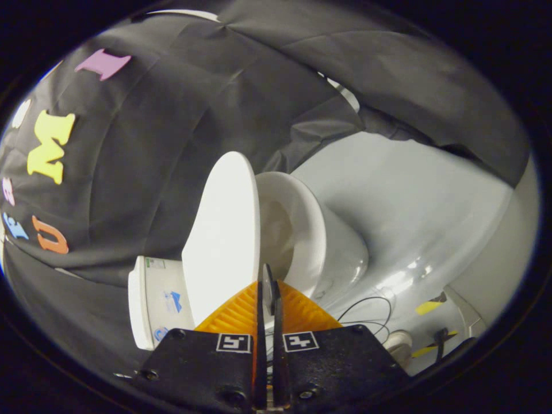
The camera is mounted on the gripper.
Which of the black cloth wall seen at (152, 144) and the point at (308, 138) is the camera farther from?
The point at (308, 138) sits farther back.

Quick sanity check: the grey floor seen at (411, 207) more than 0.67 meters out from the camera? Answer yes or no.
No

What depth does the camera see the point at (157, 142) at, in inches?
Maybe 20.8 inches.

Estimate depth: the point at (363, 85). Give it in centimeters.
It's 33.6 centimeters away.

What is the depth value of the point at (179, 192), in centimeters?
The camera is 70.7 centimeters from the point at (179, 192).

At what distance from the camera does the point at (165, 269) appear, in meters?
Maybe 0.461 meters.

